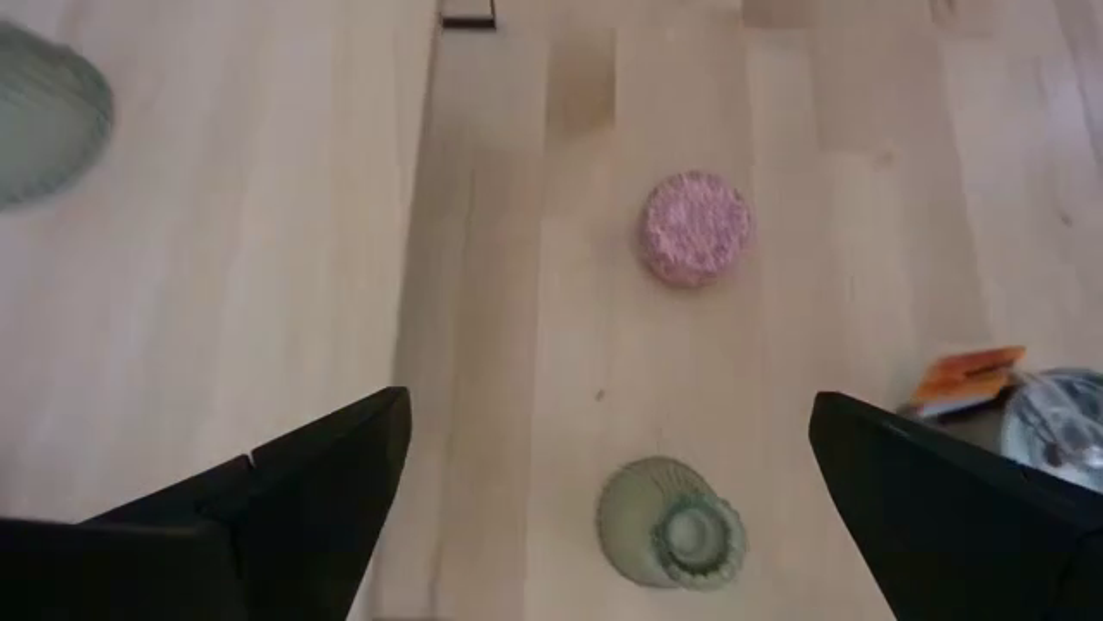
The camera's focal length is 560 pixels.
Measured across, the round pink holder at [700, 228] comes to 6.2 cm.
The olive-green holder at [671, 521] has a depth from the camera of 23.4 cm.
